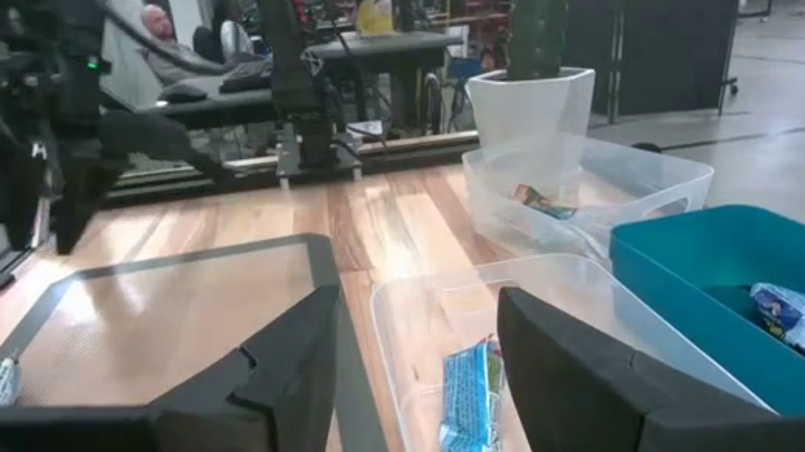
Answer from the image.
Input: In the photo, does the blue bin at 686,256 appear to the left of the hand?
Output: no
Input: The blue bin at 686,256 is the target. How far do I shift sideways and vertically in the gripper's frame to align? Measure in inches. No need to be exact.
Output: right 9 in / down 4 in
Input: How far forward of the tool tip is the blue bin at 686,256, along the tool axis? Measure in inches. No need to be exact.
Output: 10 in
